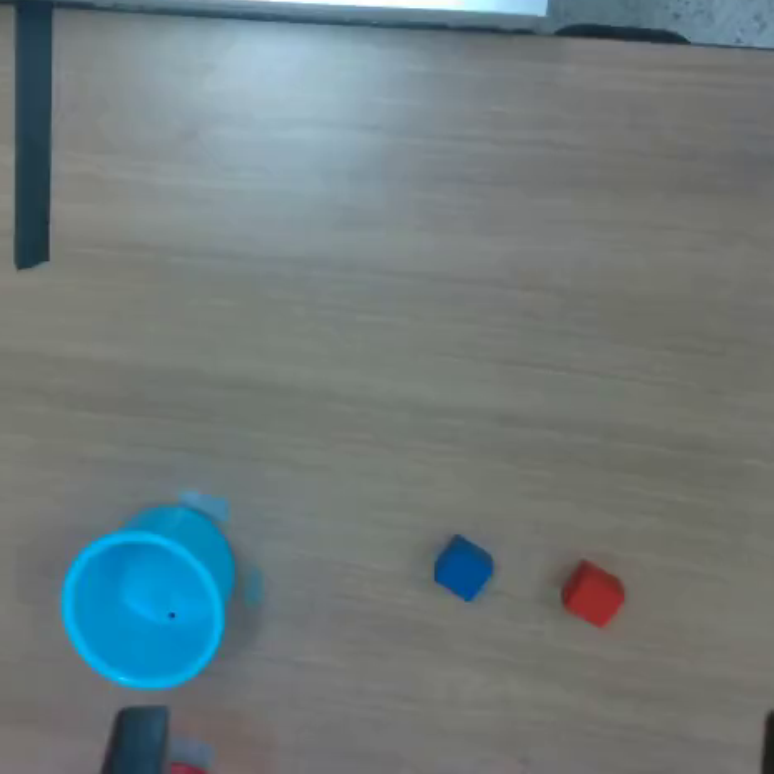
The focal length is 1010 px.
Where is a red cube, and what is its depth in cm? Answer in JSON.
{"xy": [593, 595], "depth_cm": 59.5}
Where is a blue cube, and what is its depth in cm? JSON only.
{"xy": [463, 565], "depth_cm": 60.6}
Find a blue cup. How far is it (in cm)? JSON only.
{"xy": [148, 590], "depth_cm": 67.3}
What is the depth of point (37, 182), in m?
0.63
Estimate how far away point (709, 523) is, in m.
0.60
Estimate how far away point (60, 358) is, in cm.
65.6
